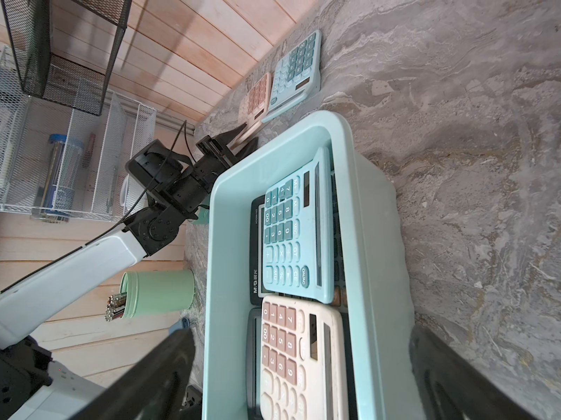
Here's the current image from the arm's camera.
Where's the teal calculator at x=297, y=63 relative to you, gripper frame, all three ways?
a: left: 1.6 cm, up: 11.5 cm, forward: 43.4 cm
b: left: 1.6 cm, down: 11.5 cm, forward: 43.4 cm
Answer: a
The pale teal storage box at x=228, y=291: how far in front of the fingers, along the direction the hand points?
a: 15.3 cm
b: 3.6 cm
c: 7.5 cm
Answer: a
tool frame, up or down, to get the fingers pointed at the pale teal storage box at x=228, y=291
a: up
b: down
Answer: b
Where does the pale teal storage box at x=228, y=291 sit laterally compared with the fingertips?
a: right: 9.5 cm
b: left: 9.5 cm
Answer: b
